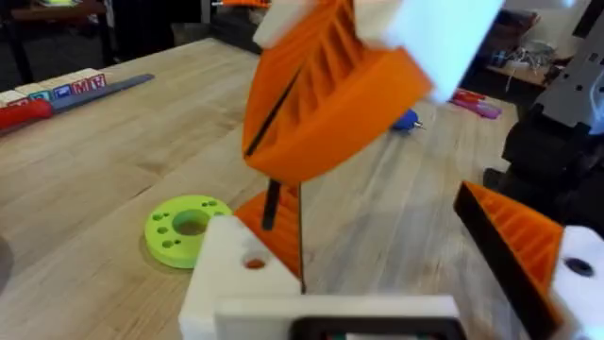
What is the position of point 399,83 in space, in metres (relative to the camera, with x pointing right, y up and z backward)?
(0.026, 0.023, -0.089)

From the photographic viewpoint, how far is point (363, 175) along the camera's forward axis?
0.504 meters

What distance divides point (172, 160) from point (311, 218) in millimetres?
206

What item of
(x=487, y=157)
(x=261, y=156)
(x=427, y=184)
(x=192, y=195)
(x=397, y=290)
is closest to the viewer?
(x=261, y=156)

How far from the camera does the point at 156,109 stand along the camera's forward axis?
0.566m

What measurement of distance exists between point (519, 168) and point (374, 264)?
223 mm

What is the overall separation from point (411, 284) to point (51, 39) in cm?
351.7

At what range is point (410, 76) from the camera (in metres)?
0.088

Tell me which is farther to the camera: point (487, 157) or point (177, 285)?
point (487, 157)

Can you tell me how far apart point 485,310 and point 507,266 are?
266 mm

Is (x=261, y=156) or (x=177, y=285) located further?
(x=177, y=285)

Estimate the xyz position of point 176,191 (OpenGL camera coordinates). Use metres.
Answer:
(-0.147, -0.021, -0.413)

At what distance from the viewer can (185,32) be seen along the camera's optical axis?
233.1cm

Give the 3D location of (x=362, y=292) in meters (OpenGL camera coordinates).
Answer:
(0.063, -0.117, -0.338)

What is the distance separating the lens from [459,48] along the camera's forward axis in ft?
0.289

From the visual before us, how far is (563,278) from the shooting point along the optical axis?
106mm

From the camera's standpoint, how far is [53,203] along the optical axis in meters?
0.369

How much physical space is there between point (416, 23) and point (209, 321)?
94 mm

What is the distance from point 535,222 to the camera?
129 mm

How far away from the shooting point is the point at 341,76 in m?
0.095

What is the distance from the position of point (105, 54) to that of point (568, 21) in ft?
10.097

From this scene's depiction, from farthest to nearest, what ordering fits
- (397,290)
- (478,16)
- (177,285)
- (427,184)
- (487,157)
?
1. (487,157)
2. (427,184)
3. (397,290)
4. (177,285)
5. (478,16)

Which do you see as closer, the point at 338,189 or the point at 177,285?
the point at 177,285
